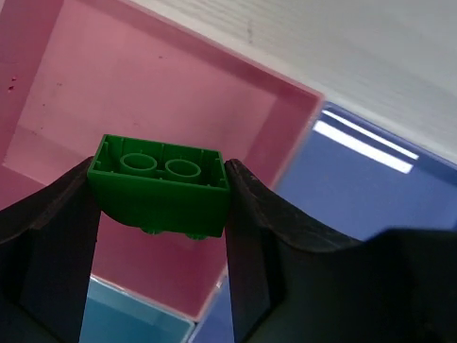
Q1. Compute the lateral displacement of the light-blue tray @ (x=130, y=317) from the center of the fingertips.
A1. Left: 2.9 centimeters

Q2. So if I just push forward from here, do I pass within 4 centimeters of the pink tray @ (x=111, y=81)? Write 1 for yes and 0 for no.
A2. 0

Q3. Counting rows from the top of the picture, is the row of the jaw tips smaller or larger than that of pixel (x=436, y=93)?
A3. Larger

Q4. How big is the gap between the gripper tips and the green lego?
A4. ~3.1 centimeters

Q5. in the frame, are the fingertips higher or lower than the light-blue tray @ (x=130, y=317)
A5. Higher

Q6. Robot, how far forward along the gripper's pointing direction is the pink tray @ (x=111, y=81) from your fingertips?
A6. ~10.5 centimeters

